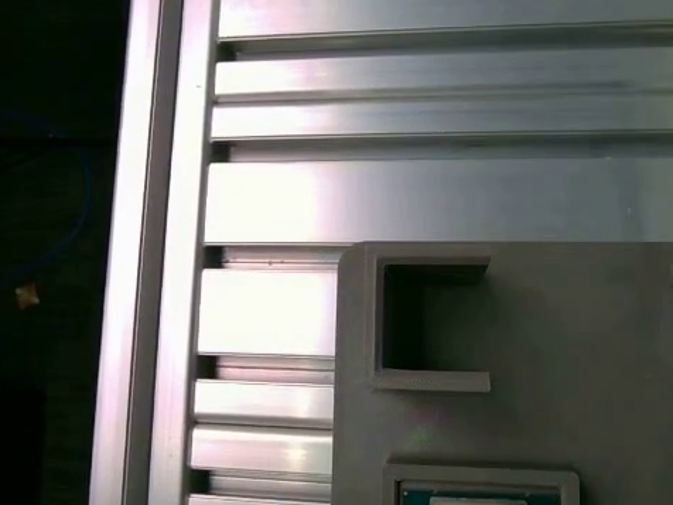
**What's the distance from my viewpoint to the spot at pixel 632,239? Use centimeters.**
Somewhere near 18.1cm.

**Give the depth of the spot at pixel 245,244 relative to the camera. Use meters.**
The spot at pixel 245,244 sits about 0.204m away.

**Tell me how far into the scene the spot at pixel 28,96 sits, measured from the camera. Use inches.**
Depth: 46.9in.

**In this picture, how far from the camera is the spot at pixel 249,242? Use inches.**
It's about 8.0in away.

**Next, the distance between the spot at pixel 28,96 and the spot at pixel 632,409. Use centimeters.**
About 130.4cm, straight-line.

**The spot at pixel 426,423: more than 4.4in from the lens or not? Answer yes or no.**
Yes

